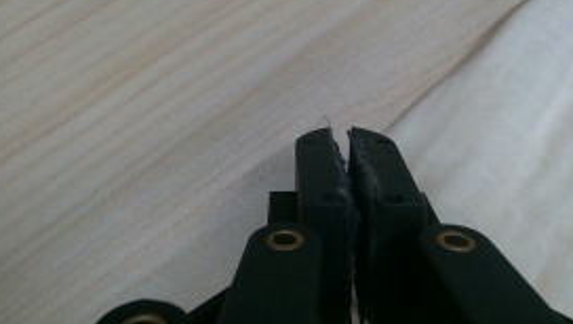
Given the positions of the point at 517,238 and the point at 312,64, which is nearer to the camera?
the point at 517,238

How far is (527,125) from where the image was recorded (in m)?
0.118

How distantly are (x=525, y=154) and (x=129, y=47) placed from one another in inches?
4.61

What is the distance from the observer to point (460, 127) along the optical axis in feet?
0.394

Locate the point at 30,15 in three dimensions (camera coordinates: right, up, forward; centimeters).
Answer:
(-8.3, 4.8, 14.8)

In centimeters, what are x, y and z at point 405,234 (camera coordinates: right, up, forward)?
(2.0, -1.2, 7.6)

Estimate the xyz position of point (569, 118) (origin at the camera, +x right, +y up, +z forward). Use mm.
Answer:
(75, 11, 118)

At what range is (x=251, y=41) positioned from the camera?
0.136 m

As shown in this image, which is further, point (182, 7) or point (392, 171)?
point (182, 7)

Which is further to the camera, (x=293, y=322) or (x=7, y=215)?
(x=7, y=215)

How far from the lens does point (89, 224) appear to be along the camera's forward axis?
0.121 meters

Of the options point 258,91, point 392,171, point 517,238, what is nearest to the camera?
point 392,171

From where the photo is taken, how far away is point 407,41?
13.1 cm

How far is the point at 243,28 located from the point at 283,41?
13 millimetres

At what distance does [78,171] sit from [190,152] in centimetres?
3.1

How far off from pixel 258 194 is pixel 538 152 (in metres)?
0.073

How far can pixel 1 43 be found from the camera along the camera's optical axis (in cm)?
14.5

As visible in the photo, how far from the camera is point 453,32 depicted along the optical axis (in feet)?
0.428

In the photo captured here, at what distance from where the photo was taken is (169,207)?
0.120 m

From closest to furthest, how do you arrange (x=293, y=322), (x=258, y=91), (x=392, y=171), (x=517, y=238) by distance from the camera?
1. (x=293, y=322)
2. (x=392, y=171)
3. (x=517, y=238)
4. (x=258, y=91)

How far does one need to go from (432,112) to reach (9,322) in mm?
119

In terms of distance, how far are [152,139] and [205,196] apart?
23 mm

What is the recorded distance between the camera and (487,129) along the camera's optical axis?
11.9 cm
